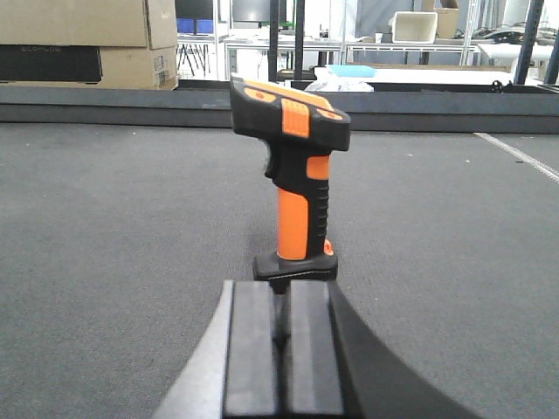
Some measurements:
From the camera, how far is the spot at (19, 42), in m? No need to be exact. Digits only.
0.92
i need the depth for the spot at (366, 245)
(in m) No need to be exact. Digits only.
0.47
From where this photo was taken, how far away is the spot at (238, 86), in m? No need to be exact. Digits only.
0.31
